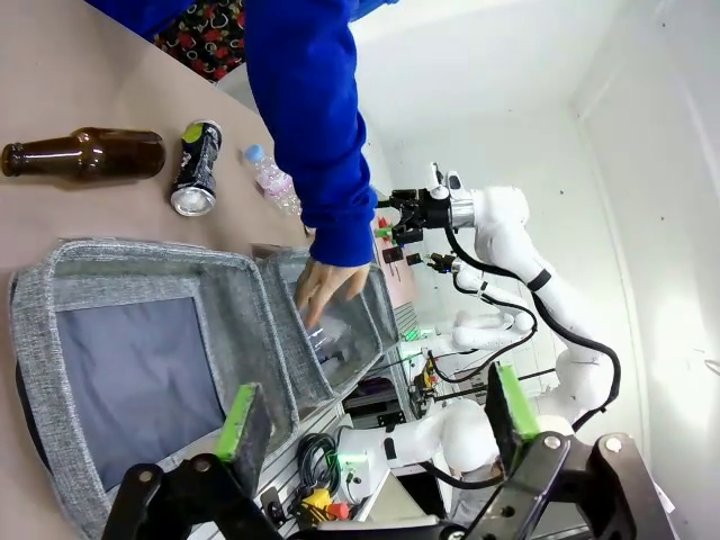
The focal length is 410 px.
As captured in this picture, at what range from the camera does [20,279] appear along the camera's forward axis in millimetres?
215

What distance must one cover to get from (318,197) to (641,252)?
3.02 metres

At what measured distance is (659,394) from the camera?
269.3cm

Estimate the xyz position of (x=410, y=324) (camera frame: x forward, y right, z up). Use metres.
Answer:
(2.557, 0.315, -0.306)

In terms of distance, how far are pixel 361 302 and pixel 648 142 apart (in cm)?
232.5

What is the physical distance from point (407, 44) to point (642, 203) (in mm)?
1902

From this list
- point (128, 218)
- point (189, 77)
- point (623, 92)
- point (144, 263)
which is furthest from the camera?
point (623, 92)

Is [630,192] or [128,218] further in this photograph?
[630,192]

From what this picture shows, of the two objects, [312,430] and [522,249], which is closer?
[522,249]

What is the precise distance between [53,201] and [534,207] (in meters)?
3.37

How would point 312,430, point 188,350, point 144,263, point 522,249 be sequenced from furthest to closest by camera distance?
point 312,430 → point 522,249 → point 188,350 → point 144,263

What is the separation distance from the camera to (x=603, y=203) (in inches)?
115.90

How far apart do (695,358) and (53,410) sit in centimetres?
311.1

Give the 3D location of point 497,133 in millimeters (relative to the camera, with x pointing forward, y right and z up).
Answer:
(3169, 1160, 1204)

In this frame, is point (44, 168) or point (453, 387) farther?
point (453, 387)

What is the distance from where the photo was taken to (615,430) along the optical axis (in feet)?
10.04

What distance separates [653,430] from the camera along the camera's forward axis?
2.92m

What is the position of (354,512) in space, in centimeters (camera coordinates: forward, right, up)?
(94.2, -1.4, -61.5)

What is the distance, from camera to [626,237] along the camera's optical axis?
9.080 feet

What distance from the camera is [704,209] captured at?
1.63 meters

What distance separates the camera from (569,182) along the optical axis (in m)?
3.02

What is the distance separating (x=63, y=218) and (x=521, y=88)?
9.957 ft

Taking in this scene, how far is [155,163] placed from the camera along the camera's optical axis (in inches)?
14.82
